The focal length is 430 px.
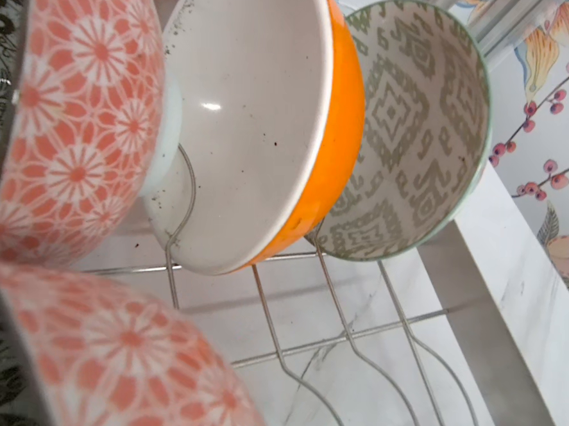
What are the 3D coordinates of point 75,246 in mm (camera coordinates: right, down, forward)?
(-52, 8, 110)

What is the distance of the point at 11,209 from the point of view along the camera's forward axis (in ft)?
0.299

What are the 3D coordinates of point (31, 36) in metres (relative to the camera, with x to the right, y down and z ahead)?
(-0.049, -0.032, 0.085)

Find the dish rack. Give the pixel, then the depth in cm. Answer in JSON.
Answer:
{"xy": [518, 354], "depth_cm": 20.3}

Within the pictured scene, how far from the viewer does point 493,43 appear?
500 millimetres

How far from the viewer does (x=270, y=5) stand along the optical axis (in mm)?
153

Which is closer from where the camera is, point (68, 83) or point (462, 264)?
point (68, 83)

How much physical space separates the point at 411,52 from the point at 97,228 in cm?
17.9

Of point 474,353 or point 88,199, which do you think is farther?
point 474,353

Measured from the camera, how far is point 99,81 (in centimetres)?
9.6

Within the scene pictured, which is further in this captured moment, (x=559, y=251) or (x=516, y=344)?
(x=559, y=251)

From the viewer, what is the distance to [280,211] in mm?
133

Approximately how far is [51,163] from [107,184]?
0.015 meters

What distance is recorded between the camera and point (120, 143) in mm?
105

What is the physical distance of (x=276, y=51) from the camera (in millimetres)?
149

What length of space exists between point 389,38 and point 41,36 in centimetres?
17.8

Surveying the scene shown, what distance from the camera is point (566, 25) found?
45.2 centimetres

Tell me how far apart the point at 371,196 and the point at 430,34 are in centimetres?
8.4
